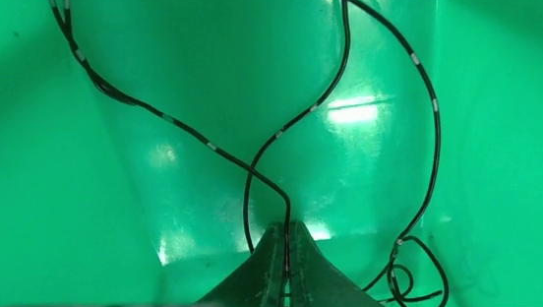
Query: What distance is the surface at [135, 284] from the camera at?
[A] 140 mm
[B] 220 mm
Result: [A]
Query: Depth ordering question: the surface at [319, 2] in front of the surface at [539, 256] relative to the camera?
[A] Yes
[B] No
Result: [B]
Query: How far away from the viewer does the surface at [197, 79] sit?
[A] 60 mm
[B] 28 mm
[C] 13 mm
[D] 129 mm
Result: [D]
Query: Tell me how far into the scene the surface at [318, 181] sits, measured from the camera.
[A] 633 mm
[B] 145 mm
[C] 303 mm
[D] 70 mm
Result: [B]
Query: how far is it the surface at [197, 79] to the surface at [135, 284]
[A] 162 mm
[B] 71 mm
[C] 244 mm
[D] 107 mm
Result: [B]
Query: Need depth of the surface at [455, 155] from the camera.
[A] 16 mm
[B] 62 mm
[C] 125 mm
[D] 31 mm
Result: [C]
